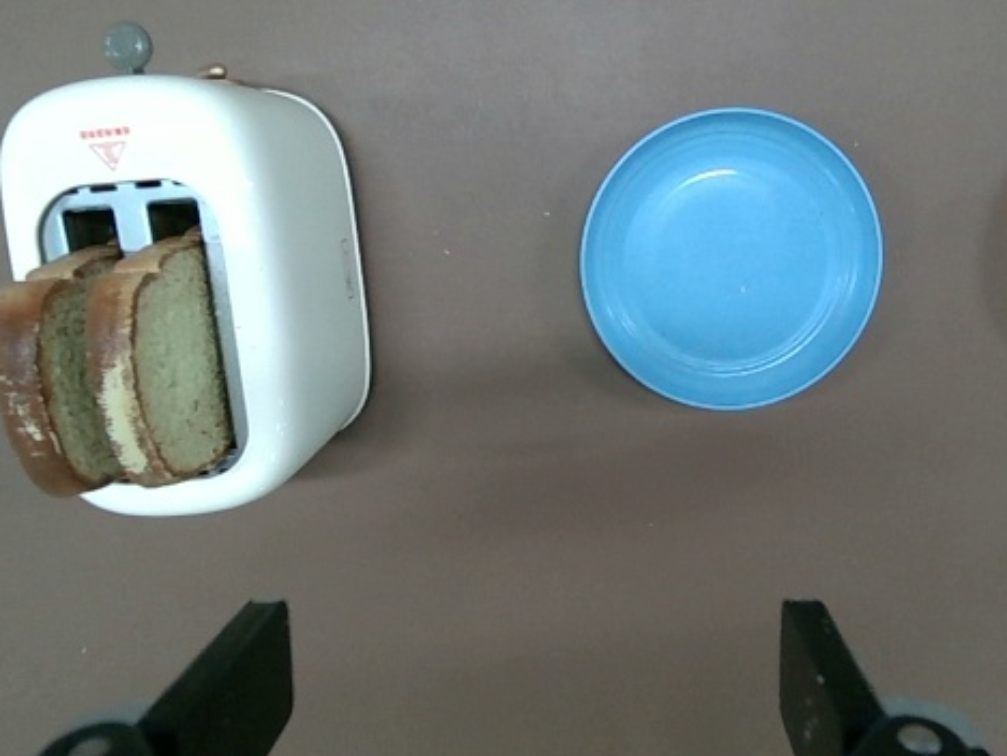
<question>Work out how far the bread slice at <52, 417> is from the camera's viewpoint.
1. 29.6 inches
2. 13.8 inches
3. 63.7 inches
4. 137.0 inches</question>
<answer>2</answer>
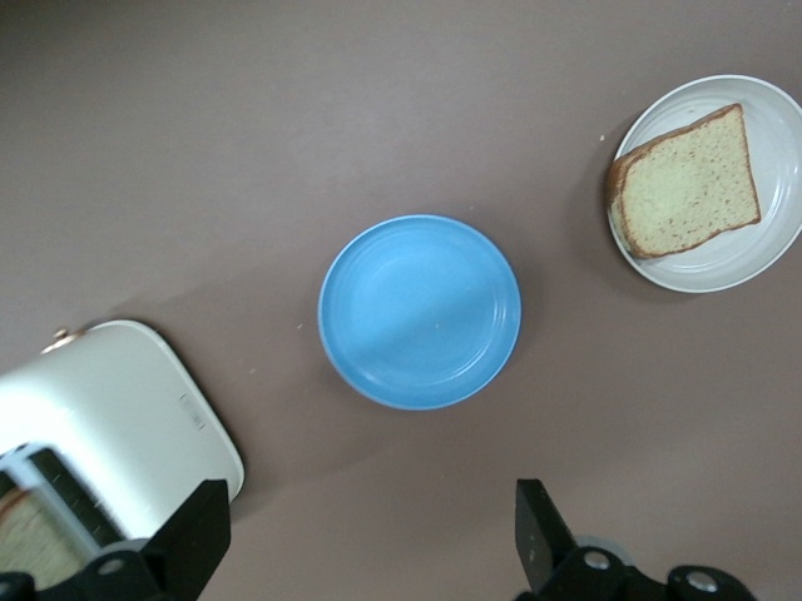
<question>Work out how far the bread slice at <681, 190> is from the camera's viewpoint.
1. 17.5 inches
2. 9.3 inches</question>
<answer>1</answer>
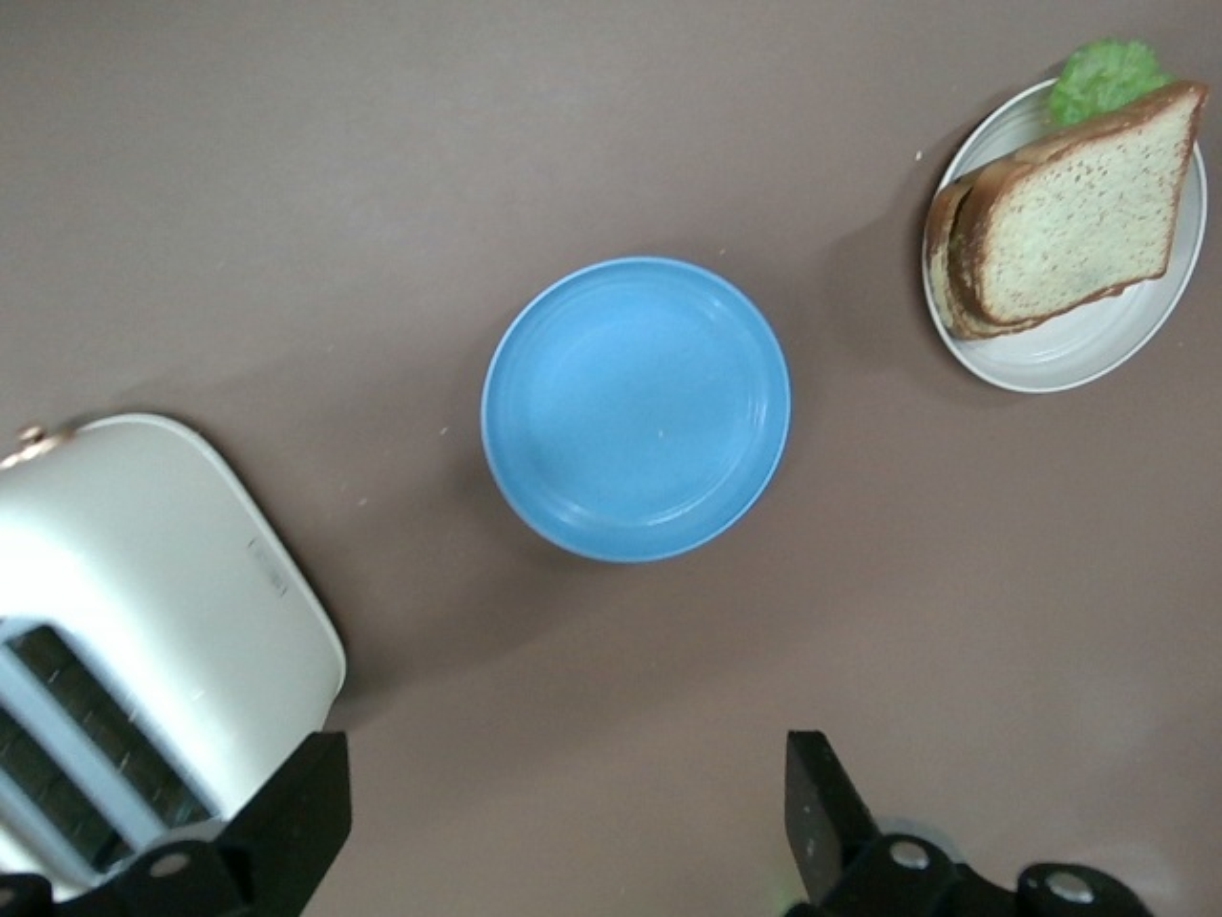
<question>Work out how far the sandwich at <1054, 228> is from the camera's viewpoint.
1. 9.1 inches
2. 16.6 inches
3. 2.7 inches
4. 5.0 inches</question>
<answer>2</answer>
